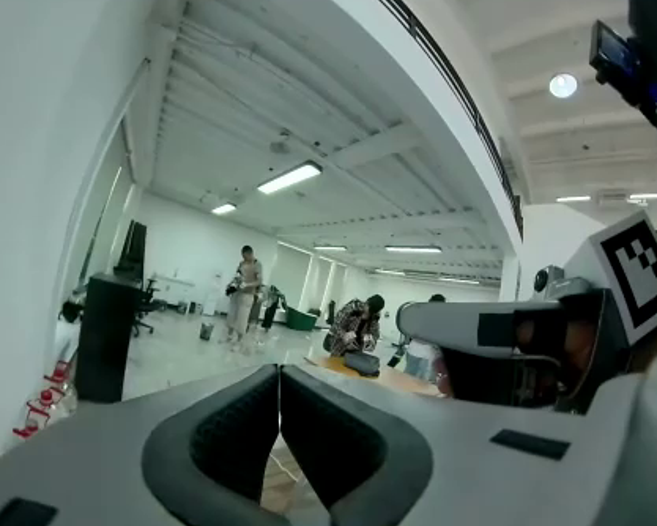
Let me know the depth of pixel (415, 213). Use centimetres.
367.3 cm
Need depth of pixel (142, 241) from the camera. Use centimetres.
379.3 cm
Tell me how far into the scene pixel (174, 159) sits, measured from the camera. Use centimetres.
305.7 cm
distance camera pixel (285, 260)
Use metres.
5.607 m
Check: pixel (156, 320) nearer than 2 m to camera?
No
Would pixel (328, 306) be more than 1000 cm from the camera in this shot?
No
